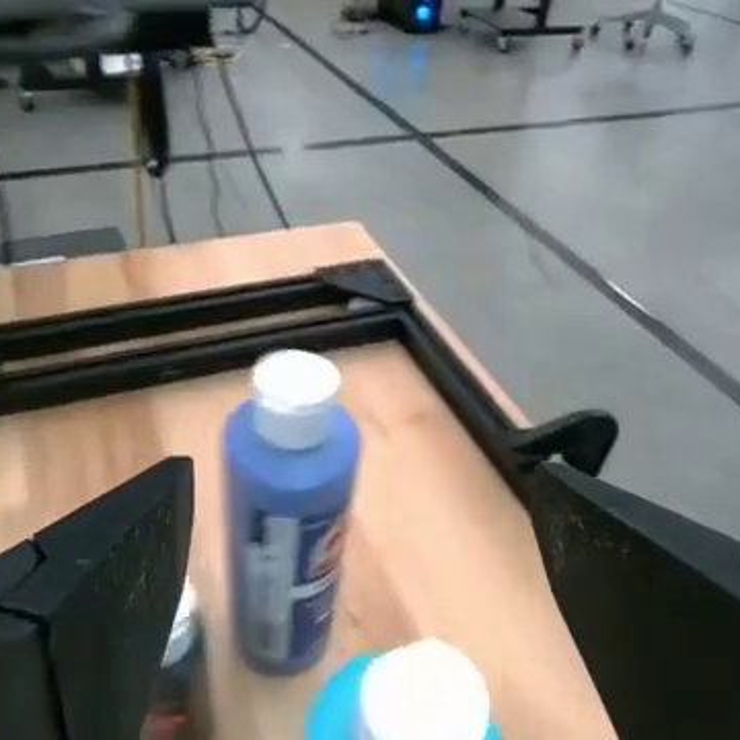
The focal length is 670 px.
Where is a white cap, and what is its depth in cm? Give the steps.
Pixel: (424, 701)
Opposite edges: (360, 689), (486, 689)
Size in the image = 486 − 360 = 126 px
Physical size ≈ 2.9 cm
Distance from the camera = focal length × physical size ÷ size in the image = 670 × 2.9 ÷ 126 = 15.4 cm
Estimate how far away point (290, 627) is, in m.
0.280
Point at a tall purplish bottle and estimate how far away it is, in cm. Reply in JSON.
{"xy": [292, 432], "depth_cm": 21.9}
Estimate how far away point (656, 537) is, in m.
0.076
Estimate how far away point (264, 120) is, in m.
3.156
